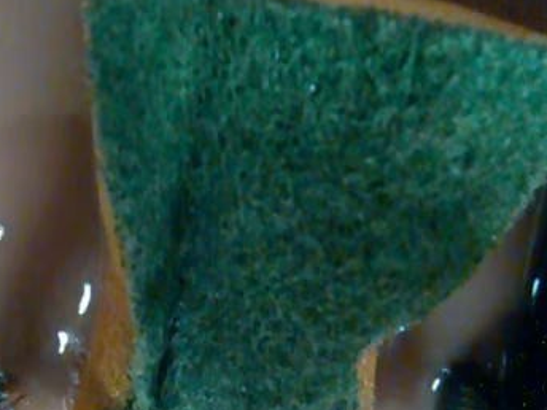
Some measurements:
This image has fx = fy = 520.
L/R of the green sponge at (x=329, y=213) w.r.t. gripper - right
